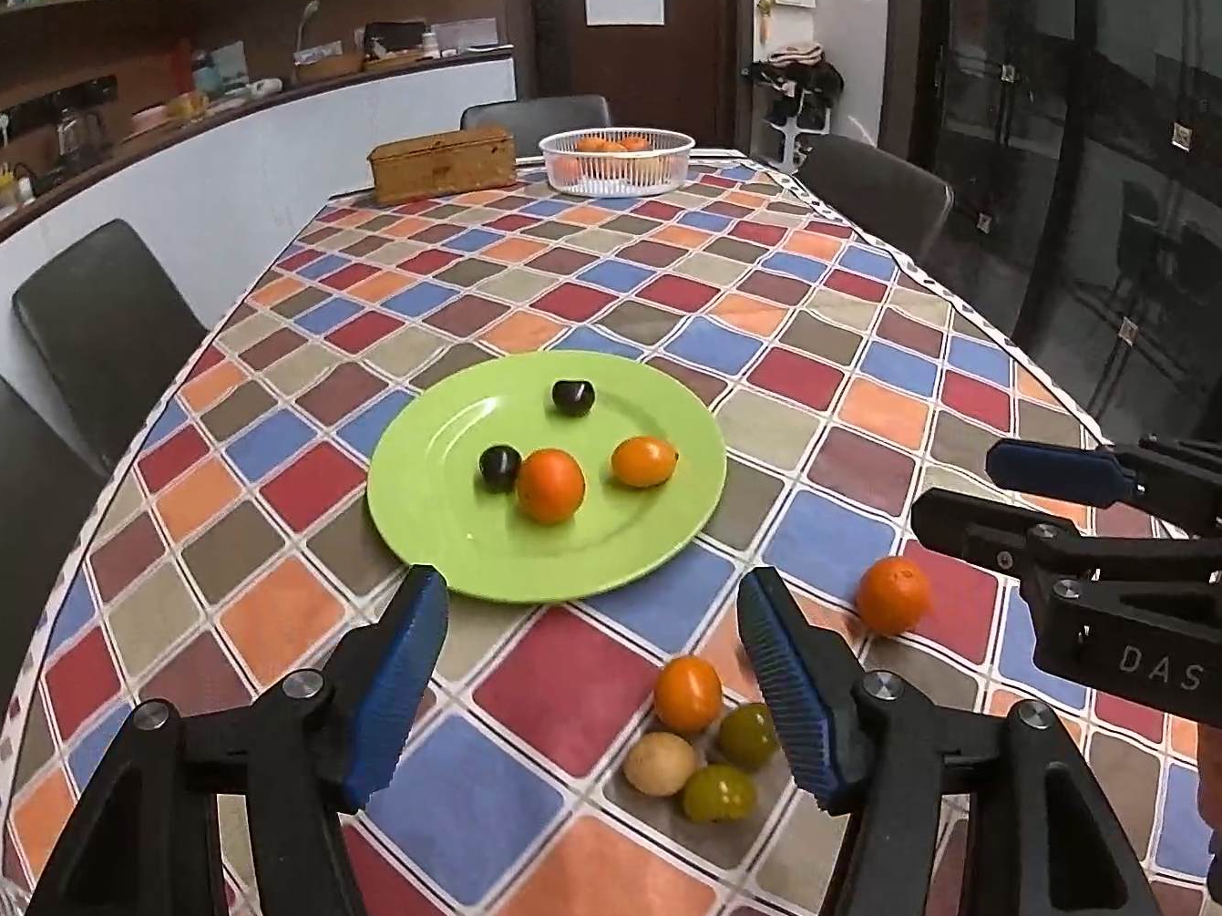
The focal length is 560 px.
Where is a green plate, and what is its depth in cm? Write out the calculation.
Position in the image: (436, 507)
Endpoints: (367, 477), (725, 477)
Span in the image = 725 - 367 = 358 px
Physical span: about 21.6 cm
Depth = focal length * physical span / span in the image = 560 * 21.6 / 358 = 33.8 cm
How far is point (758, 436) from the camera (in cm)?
37.3
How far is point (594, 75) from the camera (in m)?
2.025
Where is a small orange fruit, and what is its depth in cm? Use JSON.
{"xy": [688, 694], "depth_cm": 21.2}
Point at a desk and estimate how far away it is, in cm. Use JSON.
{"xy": [782, 324], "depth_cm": 49.1}
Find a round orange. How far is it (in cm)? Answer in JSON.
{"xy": [893, 593], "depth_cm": 23.7}
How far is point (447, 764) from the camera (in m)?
0.212
